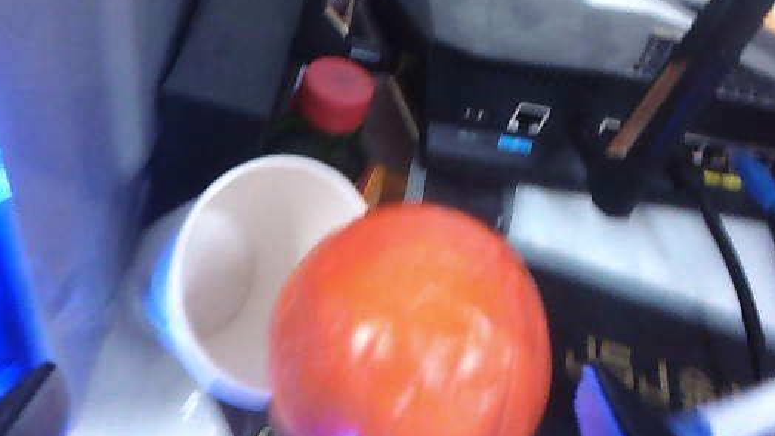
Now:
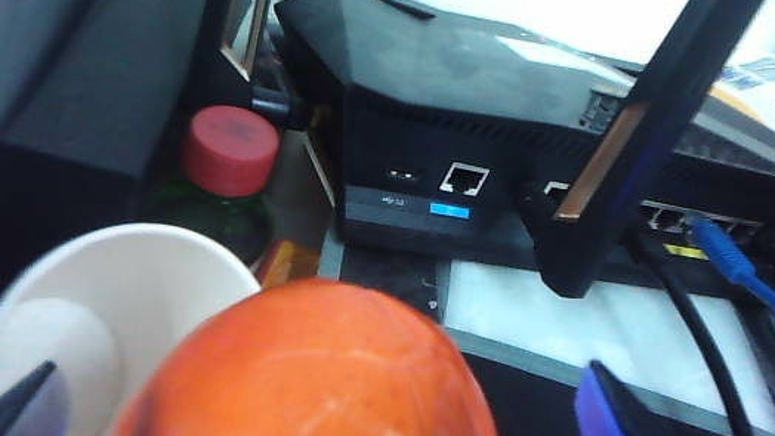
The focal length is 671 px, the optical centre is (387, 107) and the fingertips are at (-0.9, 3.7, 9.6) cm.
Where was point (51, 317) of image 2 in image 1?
[211, 227]
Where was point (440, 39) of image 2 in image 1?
out of view
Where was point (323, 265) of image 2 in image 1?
[410, 186]
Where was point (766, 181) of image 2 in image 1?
out of view
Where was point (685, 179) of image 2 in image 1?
[730, 116]
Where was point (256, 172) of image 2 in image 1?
[357, 113]
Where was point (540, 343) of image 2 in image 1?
[589, 254]
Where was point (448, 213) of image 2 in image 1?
[514, 145]
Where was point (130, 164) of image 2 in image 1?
[259, 108]
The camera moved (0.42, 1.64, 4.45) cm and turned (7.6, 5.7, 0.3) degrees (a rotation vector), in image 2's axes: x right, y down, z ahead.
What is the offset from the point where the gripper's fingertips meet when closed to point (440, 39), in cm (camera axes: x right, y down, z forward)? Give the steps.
Match in image 1: out of view, so can't triangulate
Depth ≈ 32.7 cm
Right of the camera = (x - centre x) * depth / focal length = (440 - 387) * 32.7 / 671 = 2.6 cm
Down from the camera = (y - centre y) * depth / focal length = (39 - 107) * 32.7 / 671 = -3.3 cm
From the fingertips = (right, down, depth) - fingertips = (2.6, -3.3, 32.7) - (-0.9, 3.7, 9.6) = (3.5, -7.0, 23.1) cm
Would closing now pinch that exact spot? no
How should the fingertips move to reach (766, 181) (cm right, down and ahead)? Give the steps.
Match in image 1: out of view, so can't triangulate
Depth ≈ 28.3 cm
Right of the camera = (x - centre x) * depth / focal length = (766 - 387) * 28.3 / 671 = 16.0 cm
Down from the camera = (y - centre y) * depth / focal length = (181 - 107) * 28.3 / 671 = 3.1 cm
From the fingertips = (right, down, depth) - fingertips = (16.0, 3.1, 28.3) - (-0.9, 3.7, 9.6) = (16.9, -0.6, 18.7) cm
Would closing now pinch that exact spot? no
